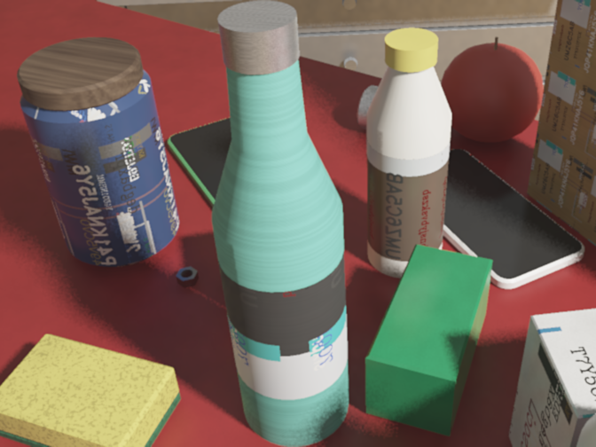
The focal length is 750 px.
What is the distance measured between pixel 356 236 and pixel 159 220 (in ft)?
0.461

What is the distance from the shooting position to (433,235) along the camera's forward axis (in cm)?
48.7

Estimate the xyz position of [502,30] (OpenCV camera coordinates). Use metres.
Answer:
(0.407, -0.384, 1.479)

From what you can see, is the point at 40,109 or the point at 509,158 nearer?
the point at 40,109

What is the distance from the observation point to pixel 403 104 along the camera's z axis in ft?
1.409

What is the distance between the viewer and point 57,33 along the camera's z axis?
85.8 centimetres

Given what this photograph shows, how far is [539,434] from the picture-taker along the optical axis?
34.7 centimetres

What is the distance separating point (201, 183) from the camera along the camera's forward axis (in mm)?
592

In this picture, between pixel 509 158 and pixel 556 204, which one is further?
pixel 509 158

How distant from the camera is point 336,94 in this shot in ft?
2.323

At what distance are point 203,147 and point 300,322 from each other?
0.316 meters

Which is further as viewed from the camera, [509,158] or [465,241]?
[509,158]

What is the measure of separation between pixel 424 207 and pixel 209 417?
0.181 metres

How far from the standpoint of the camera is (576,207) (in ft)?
1.705

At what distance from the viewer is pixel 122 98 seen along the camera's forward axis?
0.463 m

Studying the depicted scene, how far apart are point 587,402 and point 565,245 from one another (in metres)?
0.221

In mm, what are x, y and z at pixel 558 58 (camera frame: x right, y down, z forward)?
(172, -108, 489)
